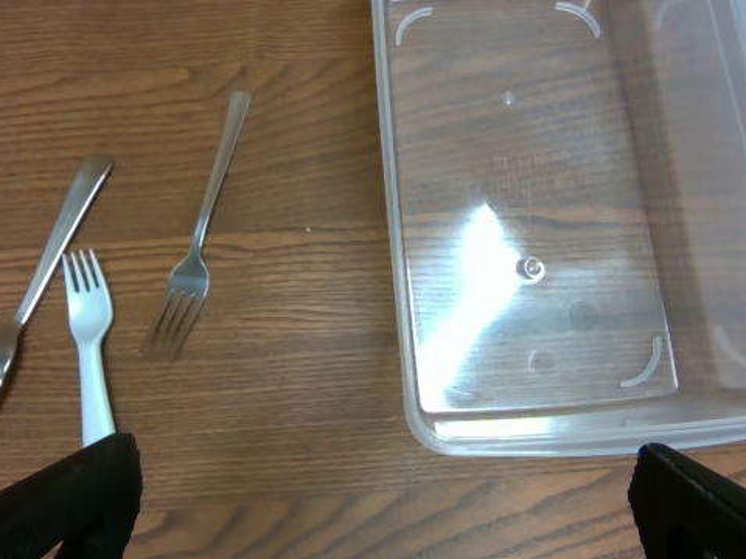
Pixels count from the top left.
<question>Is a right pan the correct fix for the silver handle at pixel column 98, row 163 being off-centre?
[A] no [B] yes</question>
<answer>A</answer>
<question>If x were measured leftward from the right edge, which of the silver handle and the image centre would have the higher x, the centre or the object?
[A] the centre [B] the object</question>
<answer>B</answer>
